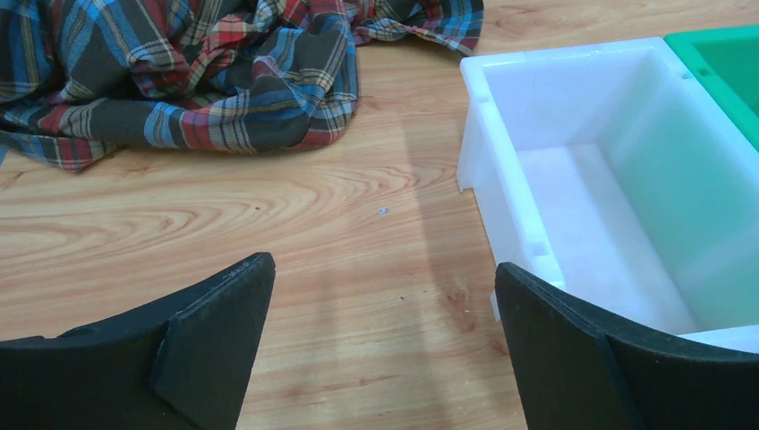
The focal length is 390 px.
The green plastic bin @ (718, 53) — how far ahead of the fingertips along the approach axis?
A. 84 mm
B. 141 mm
B.
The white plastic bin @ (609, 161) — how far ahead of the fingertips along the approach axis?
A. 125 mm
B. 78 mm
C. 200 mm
A.
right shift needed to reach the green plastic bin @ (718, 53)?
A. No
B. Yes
B.
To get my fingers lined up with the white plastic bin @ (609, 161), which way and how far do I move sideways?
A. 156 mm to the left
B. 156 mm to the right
B.
